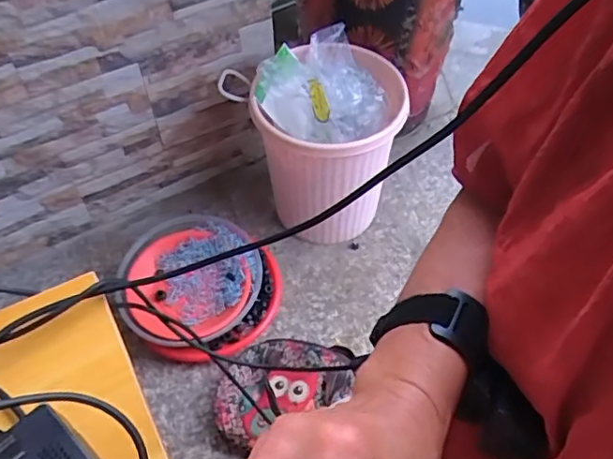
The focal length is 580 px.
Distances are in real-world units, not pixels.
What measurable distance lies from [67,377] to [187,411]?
0.521 meters

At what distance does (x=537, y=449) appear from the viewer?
0.954 ft

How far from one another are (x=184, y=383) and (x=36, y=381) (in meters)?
0.539

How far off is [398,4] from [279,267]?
19.95 inches

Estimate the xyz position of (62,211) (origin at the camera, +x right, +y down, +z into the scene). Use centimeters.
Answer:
(-43.4, -3.3, 103.6)

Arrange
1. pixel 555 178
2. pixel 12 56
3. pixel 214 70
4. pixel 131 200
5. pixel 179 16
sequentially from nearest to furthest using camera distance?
1. pixel 555 178
2. pixel 12 56
3. pixel 179 16
4. pixel 214 70
5. pixel 131 200

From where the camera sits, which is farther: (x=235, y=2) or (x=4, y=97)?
(x=235, y=2)

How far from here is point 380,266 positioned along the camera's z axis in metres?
1.077

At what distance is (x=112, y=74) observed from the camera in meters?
0.896

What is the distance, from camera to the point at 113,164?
1029 millimetres

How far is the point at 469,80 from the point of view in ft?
4.739

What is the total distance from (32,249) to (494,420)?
3.182 feet

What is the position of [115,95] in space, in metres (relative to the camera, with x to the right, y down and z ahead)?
(-0.305, -0.215, 0.926)

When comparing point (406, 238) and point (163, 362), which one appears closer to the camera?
point (163, 362)

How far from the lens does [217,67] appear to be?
39.74 inches

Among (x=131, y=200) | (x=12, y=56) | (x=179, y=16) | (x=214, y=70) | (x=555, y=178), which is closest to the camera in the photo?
(x=555, y=178)

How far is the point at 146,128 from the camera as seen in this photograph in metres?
1.008

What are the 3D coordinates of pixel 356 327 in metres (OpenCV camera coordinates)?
(0.087, 0.170, 0.998)

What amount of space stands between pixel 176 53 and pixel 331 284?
1.556 ft

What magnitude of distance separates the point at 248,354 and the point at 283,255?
21.5 cm

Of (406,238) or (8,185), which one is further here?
(406,238)

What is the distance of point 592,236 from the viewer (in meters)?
0.237

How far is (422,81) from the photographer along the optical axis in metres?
1.176
